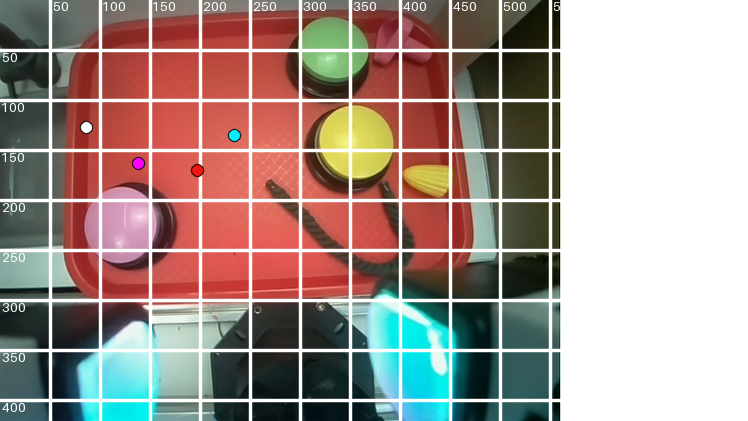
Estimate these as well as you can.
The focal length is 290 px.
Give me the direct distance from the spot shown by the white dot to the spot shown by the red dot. Approximately 12.7 centimeters.
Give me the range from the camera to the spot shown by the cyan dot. Approximately 30.7 centimeters.
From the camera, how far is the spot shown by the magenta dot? Approximately 29.7 centimeters.
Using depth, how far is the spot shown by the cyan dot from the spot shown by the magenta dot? Approximately 10.5 centimeters.
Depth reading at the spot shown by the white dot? Approximately 29.5 centimeters.
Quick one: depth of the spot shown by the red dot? Approximately 30.1 centimeters.
